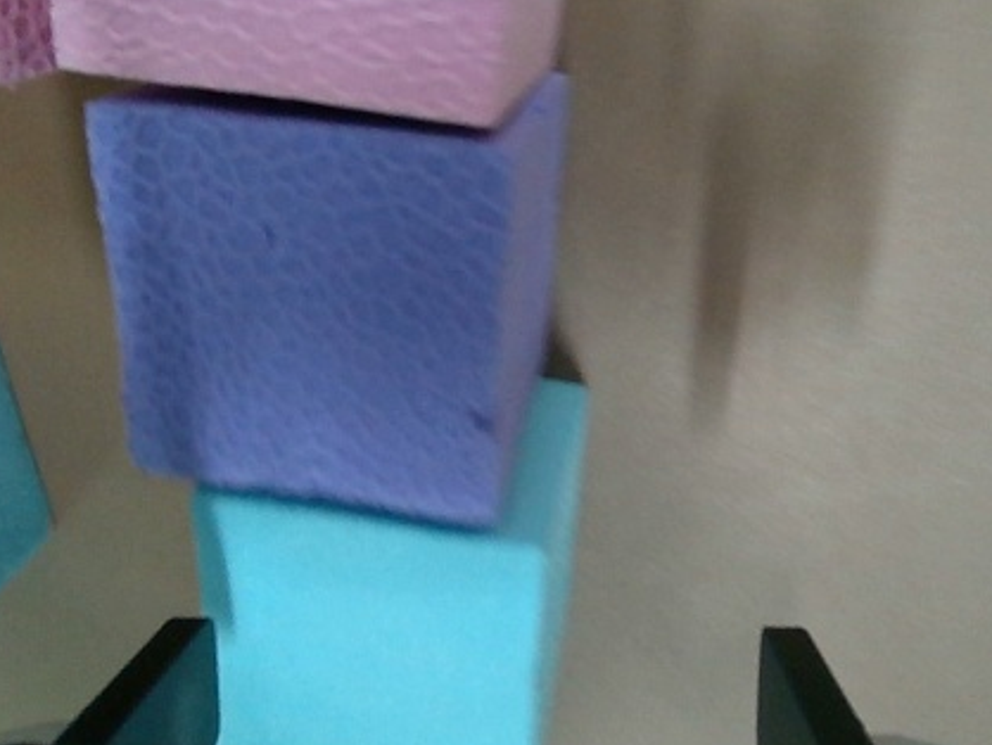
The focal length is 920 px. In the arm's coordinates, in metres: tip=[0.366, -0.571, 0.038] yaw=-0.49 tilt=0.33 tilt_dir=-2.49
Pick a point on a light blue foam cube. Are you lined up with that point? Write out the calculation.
Light blue foam cube: pixel (388, 637)
Spot straight below the gripper: (490, 673)
Offset right in the picture ≈ -0.016 m
Offset up in the picture ≈ 0.012 m
Picture right, in the arm's axes = (cos(yaw), sin(yaw)) = (cos(-0.49), sin(-0.49)) = (0.882, -0.471)
Picture up, in the arm's axes = (-sin(yaw), cos(yaw)) = (0.471, 0.882)
Move = offset right × picture right + offset up × picture up = -0.016 × (0.882, -0.471) + 0.012 × (0.471, 0.882) = (-0.008, 0.018) m
Goal = tip + move = (0.366, -0.571) + (-0.008, 0.018) = (0.358, -0.553) m
Length of the move = √((-0.008)² + 0.018²) = 0.01970 m
Lined up (within 0.02 m)? 0.01970 < 0.02, so yes
